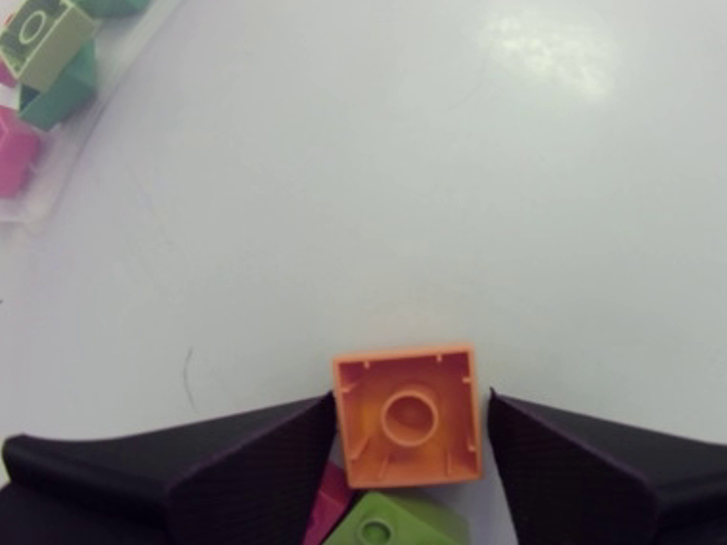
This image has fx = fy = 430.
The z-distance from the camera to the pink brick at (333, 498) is 9.9cm.
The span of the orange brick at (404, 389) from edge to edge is 3.1cm.
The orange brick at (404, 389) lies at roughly 9.6cm from the camera.
